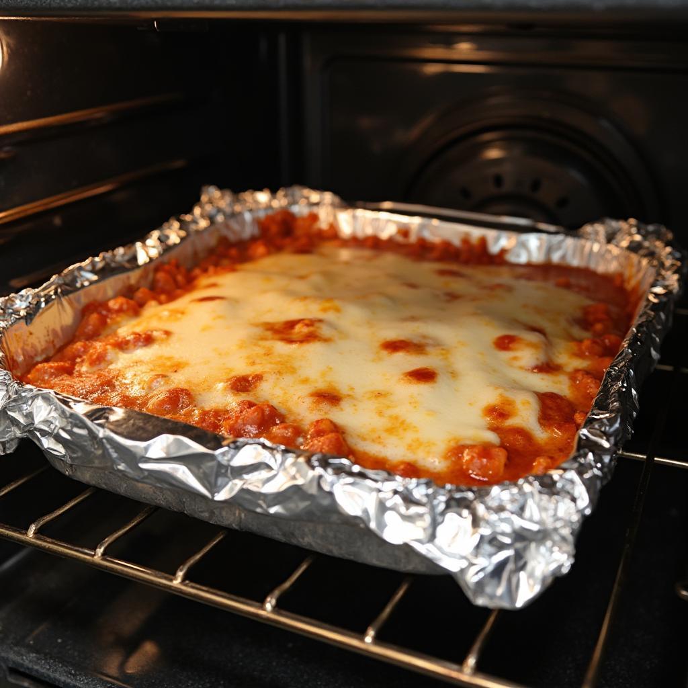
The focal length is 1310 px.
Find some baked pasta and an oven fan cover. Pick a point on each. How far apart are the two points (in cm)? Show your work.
Baked pasta: at (360, 351), depth ≈ 78.4 cm
Oven fan cover: at (529, 164), depth ≈ 92.2 cm
Offset in the image plane ≈ 17.8 cm
Depth offset = 92.2 − 78.4 = 13.8 cm
Distance = √(offset in the image plane² + depth offset²) = √(17.8² + 13.8²) = 22.5 cm
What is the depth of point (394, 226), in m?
0.984
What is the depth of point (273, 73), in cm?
99.3
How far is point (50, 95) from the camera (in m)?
0.803
